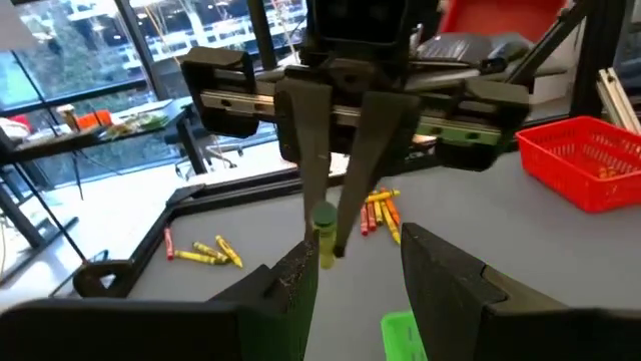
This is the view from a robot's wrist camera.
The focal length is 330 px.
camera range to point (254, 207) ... 551 mm
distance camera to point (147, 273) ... 445 mm
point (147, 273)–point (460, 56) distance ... 875 mm
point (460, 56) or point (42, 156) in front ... Point (460, 56)
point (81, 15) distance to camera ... 2695 mm
